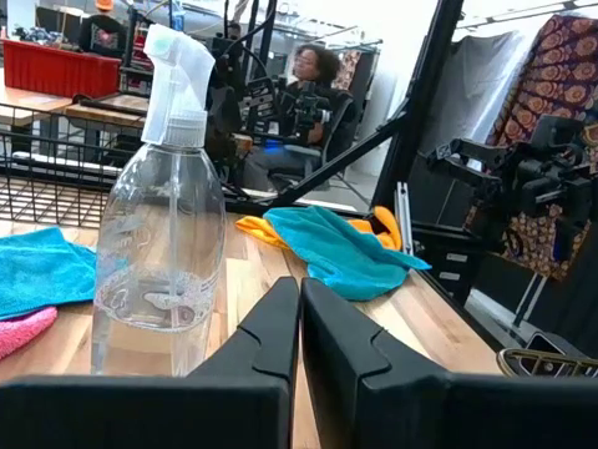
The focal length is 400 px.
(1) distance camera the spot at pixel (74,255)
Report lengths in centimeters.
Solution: It's about 45.0 cm away.
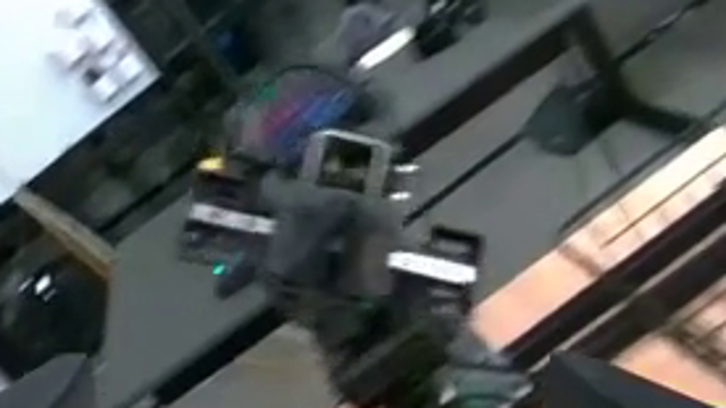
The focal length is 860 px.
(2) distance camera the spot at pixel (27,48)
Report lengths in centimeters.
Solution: It's about 315.3 cm away.
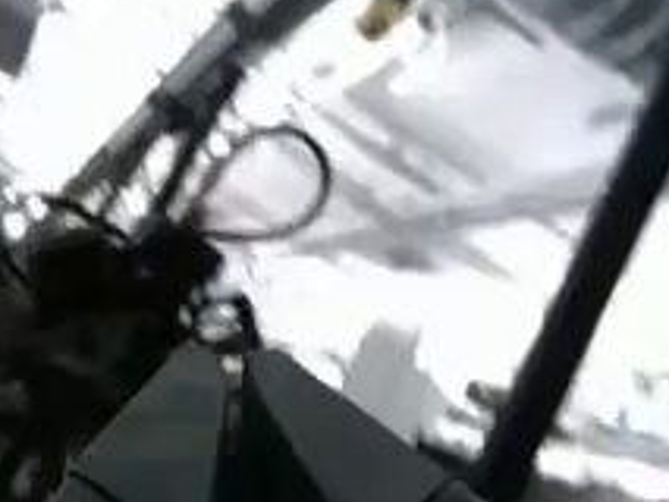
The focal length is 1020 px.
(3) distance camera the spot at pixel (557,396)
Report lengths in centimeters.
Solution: It's about 83.4 cm away.
